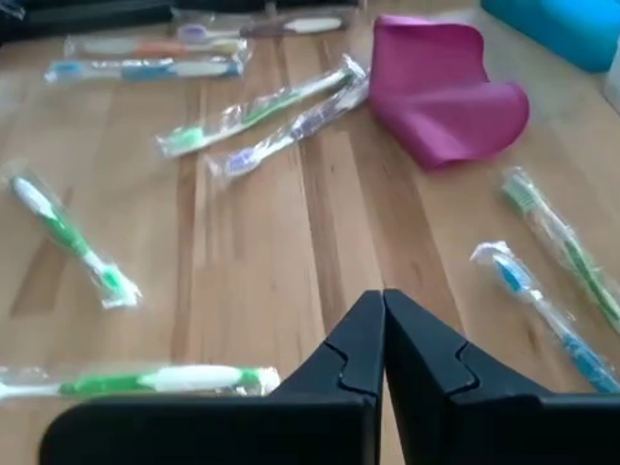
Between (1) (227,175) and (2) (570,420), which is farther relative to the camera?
(1) (227,175)

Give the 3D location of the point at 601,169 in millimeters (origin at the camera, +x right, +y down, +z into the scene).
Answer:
(233, -50, 313)

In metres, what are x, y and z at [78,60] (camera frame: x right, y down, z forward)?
(-0.241, -0.181, 0.458)

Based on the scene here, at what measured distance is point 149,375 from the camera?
25.9cm

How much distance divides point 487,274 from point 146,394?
0.747ft

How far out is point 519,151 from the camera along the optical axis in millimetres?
332

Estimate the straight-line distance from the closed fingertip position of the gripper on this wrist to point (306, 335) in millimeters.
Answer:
168

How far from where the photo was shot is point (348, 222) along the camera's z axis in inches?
12.28

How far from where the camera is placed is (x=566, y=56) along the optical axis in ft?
1.27

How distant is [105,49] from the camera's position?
1.527 ft

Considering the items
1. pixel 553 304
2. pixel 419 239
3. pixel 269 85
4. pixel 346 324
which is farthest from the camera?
pixel 269 85

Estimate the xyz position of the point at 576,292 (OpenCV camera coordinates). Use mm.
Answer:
(175, 40, 259)

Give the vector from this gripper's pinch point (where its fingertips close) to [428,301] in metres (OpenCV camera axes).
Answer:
(0.058, 0.027, 0.162)

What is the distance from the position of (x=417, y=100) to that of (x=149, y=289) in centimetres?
25.7

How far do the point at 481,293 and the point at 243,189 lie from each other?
0.644ft

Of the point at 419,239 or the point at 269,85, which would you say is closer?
the point at 419,239

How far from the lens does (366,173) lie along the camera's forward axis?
13.25 inches

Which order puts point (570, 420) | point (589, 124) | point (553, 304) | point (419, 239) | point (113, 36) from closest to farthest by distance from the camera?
1. point (570, 420)
2. point (553, 304)
3. point (419, 239)
4. point (589, 124)
5. point (113, 36)

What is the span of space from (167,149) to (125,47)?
17.1cm

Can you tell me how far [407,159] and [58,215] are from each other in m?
0.28

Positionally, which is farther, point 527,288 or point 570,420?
point 527,288

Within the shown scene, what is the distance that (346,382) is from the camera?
0.198 ft

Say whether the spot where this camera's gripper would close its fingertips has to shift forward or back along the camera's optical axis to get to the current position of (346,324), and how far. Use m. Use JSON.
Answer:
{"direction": "back", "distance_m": 0.026}

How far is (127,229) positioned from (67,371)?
0.11m

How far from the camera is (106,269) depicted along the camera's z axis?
296mm

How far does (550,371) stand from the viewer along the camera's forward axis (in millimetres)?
236

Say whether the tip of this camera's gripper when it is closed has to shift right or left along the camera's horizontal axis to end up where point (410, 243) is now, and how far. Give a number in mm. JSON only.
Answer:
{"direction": "right", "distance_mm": 52}
